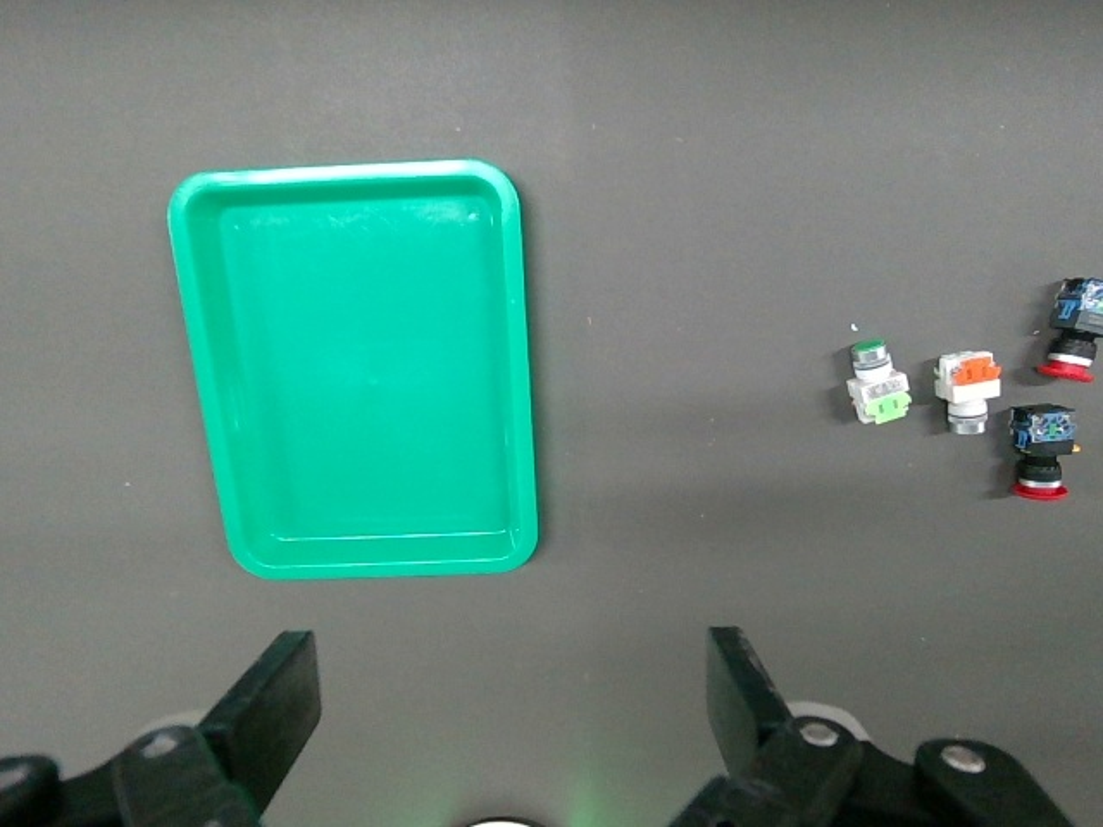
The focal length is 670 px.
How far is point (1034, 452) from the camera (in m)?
0.54
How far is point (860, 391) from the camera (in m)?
0.53
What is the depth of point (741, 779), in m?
0.09
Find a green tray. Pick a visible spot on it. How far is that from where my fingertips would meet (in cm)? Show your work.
Where the fingertips would meet: at (514, 673), depth ≈ 16.4 cm
Green tray: at (354, 293), depth ≈ 53.5 cm
Forward = object depth − fingertip depth = 53.5 − 16.4 = 37.1 cm
Right of the fingertips ≈ -15.2 cm
Down from the fingertips ≈ -16.4 cm
Straight-line distance = √(forward² + right² + down²) = √(37.1² + (-15.2)² + (-16.4)²) = 43.3 cm
